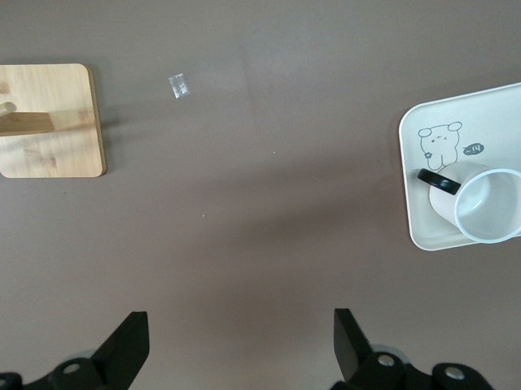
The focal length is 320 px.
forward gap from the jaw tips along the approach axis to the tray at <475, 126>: 28.3 cm
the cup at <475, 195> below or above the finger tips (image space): Above
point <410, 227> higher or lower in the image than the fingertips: Higher
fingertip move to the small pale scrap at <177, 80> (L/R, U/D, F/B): 10.9 cm left, 20.2 cm up and 29.3 cm forward
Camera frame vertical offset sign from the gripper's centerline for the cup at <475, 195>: Up
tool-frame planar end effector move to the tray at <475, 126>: 30.3 cm right and 13.8 cm up
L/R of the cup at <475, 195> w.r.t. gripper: Right
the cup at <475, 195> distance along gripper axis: 29.3 cm
